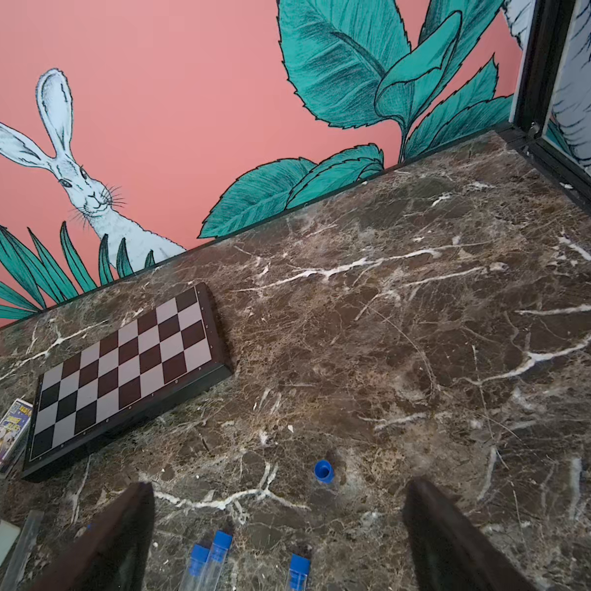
<question>how far in front of the tool tip is the loose stopper at (x=325, y=471), along the approach
A rough figure will do.</question>
<answer>Approximately 0.14 m.</answer>
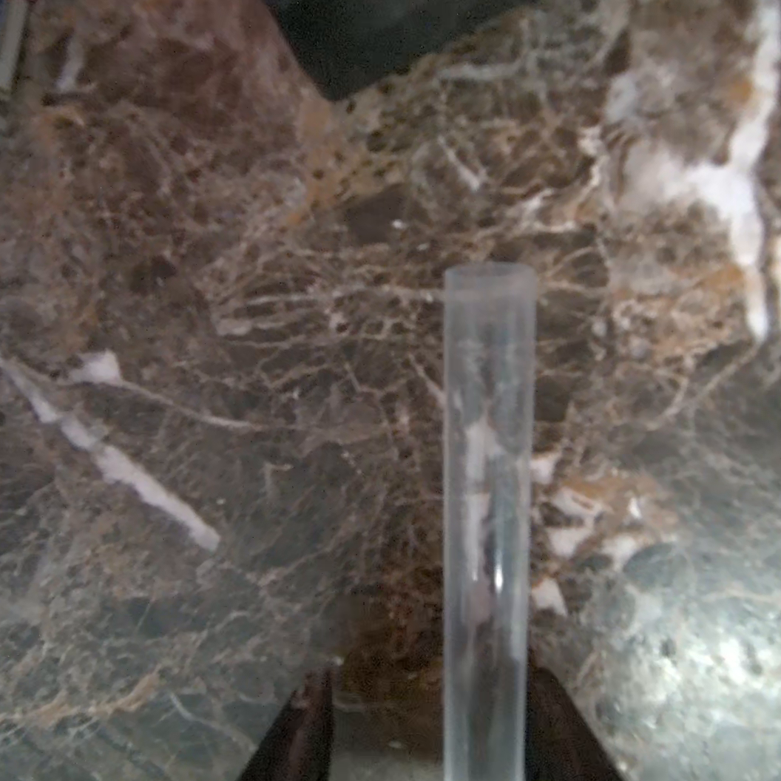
<question>how far in front of the tool tip is the uncapped test tube at (x=488, y=518), along the approach
A rough figure will do.</question>
<answer>Approximately 0.01 m.</answer>
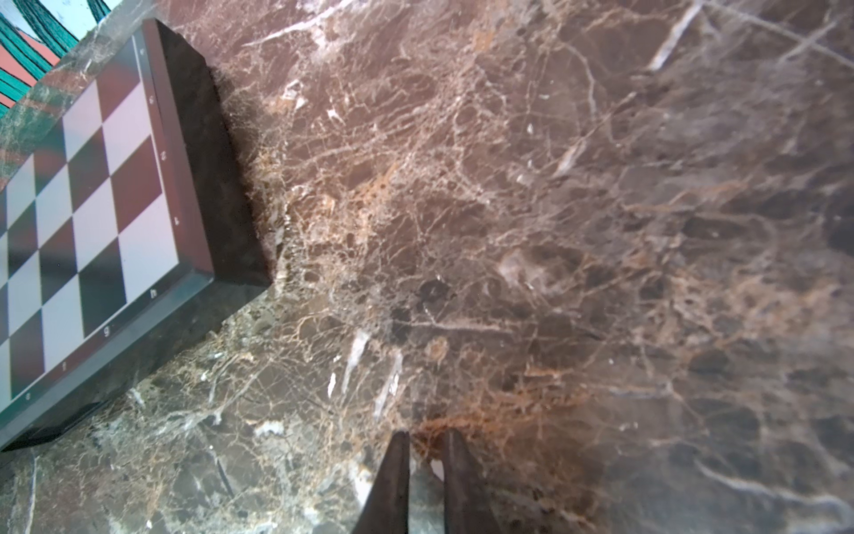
<question>how far in front of the tool tip is the chessboard at (x=88, y=221), along the approach
A rough figure will do.</question>
<answer>Approximately 0.08 m.</answer>
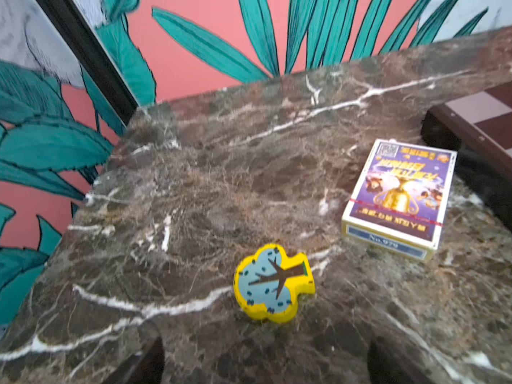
<question>how far in front of the tool tip is the purple card box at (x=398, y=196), along the approach
A rough figure will do.</question>
<answer>Approximately 0.10 m.</answer>
